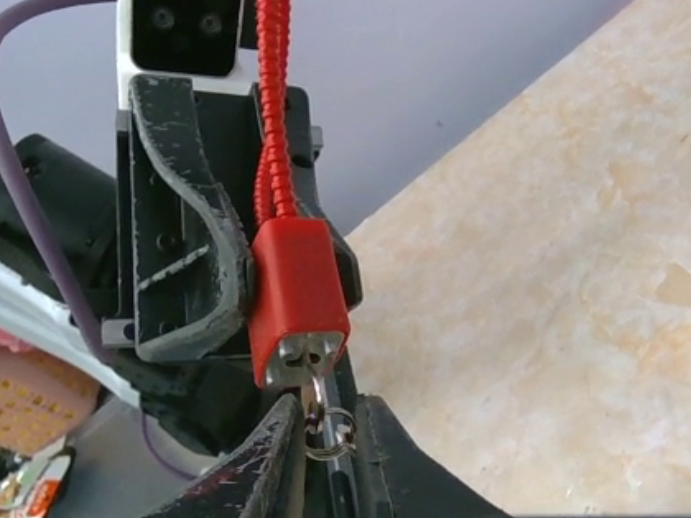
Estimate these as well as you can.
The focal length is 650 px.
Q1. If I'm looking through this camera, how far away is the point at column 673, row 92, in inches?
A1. about 20.1 inches

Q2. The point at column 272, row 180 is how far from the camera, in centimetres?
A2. about 16.4 centimetres

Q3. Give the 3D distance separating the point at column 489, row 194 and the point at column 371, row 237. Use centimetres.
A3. about 14.6 centimetres

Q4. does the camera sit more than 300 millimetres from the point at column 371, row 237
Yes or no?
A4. yes

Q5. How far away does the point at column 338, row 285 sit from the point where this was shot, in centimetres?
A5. about 15.0 centimetres

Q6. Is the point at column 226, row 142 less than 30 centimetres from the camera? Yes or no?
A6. yes

